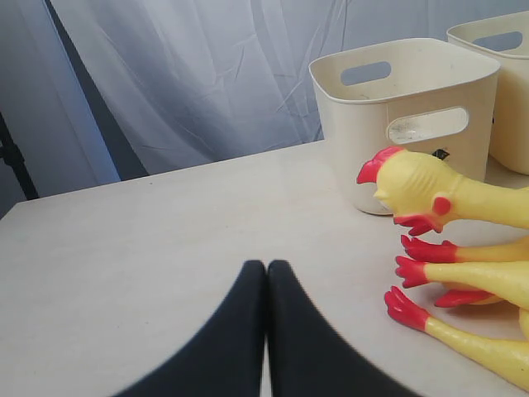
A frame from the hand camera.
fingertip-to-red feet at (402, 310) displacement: right 10.8 cm, down 13.7 cm, forward 16.5 cm
